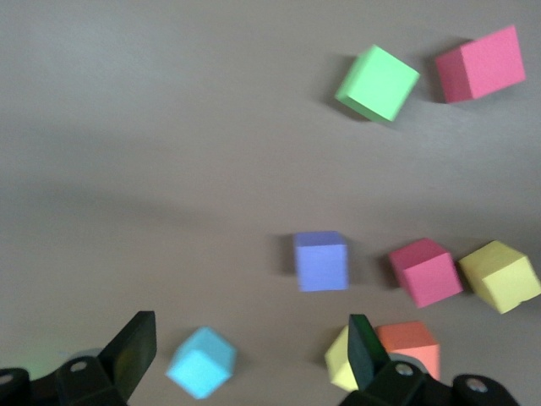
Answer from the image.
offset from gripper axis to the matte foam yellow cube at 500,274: 30.4 centimeters right / 4.8 centimeters down
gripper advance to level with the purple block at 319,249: 24.8 centimeters
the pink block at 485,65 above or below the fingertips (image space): above
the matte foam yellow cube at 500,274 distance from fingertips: 39.8 centimeters
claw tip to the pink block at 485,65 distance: 38.3 centimeters
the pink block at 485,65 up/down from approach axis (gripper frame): 20.1 centimeters up
